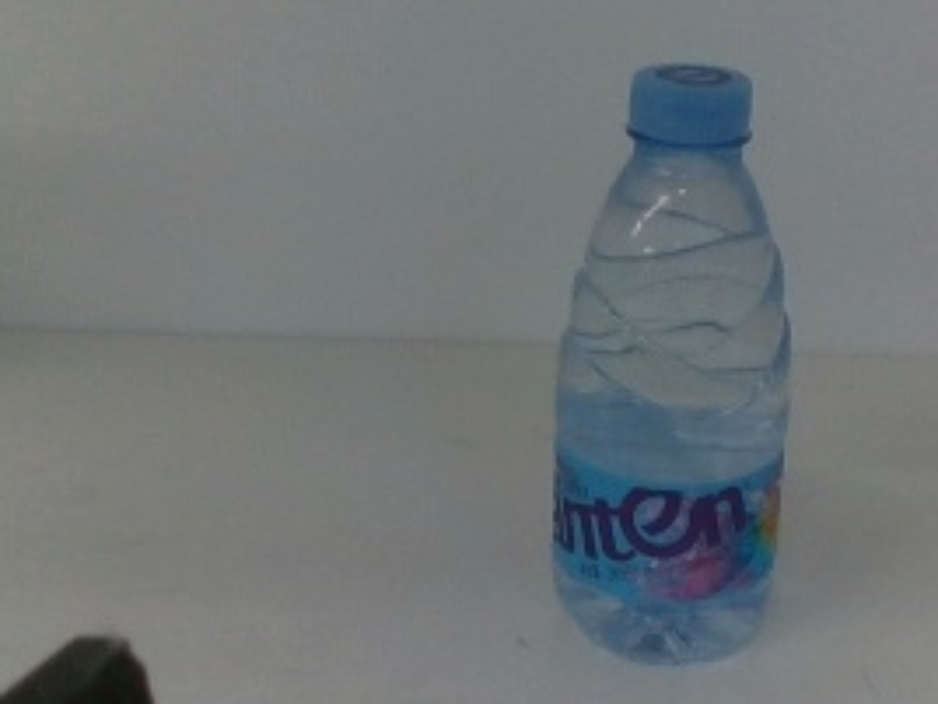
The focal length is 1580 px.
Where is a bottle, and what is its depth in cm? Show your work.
Location: (673, 341)
Edge pixels: (657, 659), (690, 68)
Size in pixels = sqrt((690 - 657)^2 + (659 - 68)^2) = 592 px
Actual size: about 16.8 cm
Distance = focal length * actual size / size in pixels = 1580 * 16.8 / 592 = 44.8 cm
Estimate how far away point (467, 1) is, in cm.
62.5
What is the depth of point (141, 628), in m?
0.469
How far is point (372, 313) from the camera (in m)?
0.679
